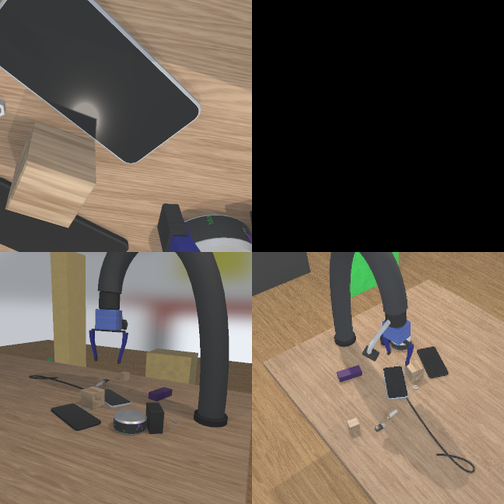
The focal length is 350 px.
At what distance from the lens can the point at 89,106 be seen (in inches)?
9.90

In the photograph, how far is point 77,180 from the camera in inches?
9.22

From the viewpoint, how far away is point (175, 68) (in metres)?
0.25

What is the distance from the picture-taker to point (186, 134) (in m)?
0.28

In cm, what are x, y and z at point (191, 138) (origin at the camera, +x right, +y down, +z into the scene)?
(5.1, 1.0, 28.6)

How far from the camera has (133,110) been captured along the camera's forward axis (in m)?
0.26

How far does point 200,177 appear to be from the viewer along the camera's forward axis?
0.31m

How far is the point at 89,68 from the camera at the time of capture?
23.5cm

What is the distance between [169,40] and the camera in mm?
239

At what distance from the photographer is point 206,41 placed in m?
0.24
